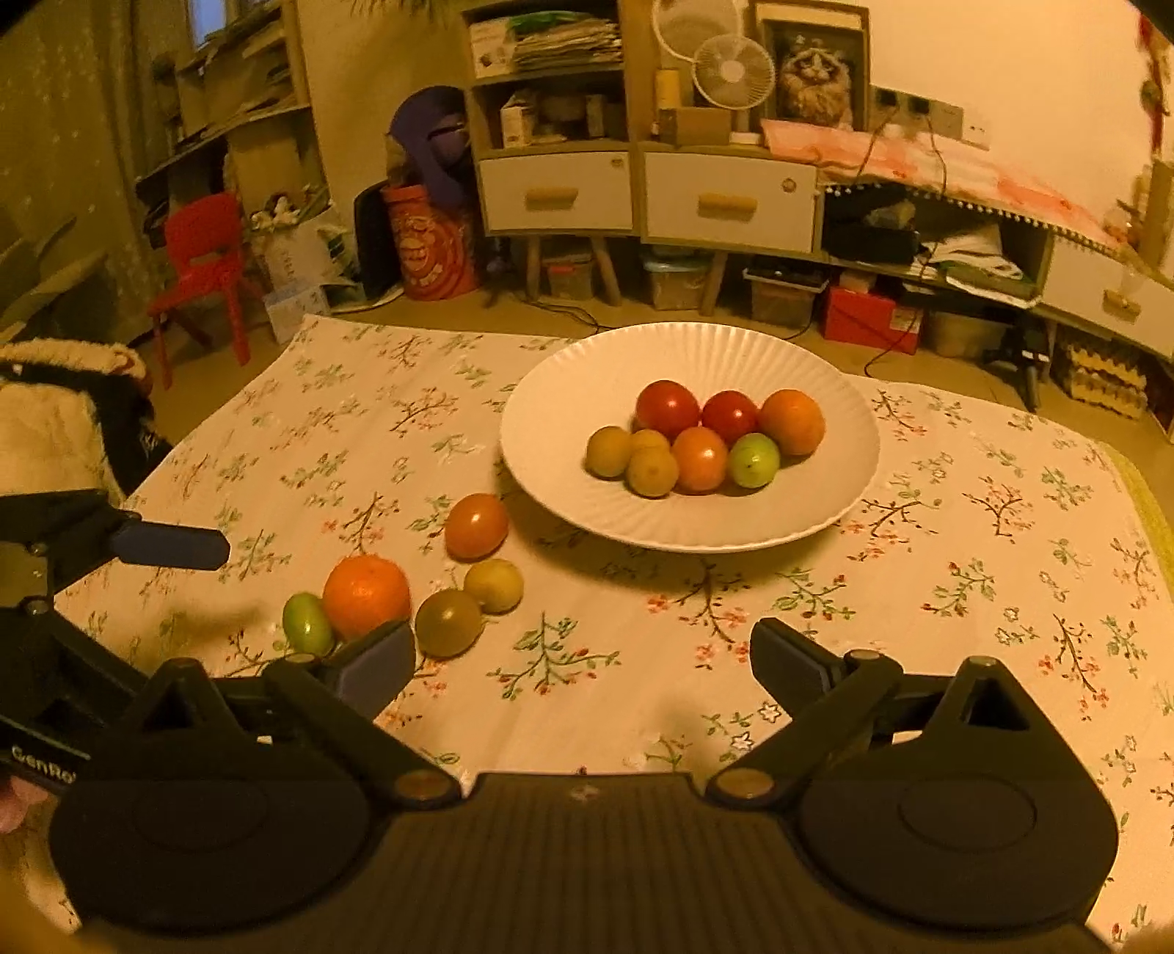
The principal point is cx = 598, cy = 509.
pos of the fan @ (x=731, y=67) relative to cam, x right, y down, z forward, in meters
(0.319, -0.920, 0.863)
